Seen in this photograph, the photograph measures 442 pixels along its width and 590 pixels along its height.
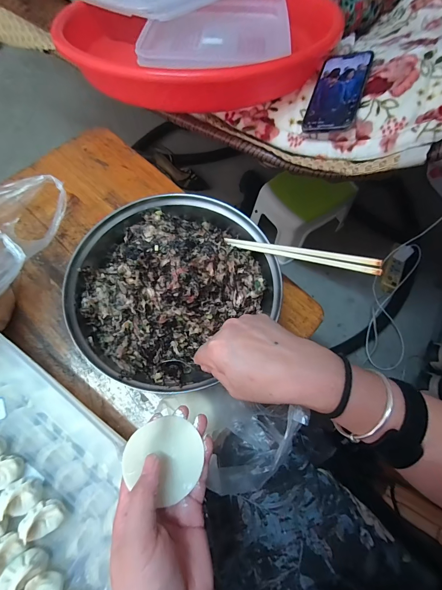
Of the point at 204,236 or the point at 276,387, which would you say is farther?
the point at 204,236

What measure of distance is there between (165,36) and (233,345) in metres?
0.616

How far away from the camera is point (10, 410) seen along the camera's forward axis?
360 millimetres

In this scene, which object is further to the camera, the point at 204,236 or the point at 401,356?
the point at 401,356

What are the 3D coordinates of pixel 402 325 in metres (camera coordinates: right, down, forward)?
(0.671, 0.114, 1.095)

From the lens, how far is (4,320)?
41.9cm

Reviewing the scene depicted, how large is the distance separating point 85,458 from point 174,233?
30.3cm

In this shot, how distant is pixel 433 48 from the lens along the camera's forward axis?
46.0 cm

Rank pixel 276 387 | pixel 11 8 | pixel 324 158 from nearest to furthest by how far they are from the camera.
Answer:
1. pixel 276 387
2. pixel 324 158
3. pixel 11 8

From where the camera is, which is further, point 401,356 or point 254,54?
point 401,356

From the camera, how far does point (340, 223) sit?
1116 mm

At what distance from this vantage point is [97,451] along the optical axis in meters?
0.356

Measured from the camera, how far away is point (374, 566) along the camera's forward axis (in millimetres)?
335

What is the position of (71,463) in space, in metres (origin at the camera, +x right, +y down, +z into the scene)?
(-0.174, 0.195, 0.344)

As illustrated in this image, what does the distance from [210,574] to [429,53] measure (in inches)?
27.80

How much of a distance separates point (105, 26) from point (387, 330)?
1072 millimetres

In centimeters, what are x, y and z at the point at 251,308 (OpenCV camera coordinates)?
(4.3, 1.9, 41.6)

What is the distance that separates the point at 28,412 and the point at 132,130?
1117 millimetres

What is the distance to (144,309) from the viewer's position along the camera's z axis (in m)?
0.405

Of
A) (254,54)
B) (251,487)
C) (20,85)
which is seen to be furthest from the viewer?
(20,85)

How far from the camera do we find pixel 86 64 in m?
0.450

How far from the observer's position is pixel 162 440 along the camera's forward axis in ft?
0.888

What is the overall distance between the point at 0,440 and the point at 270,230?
0.855m
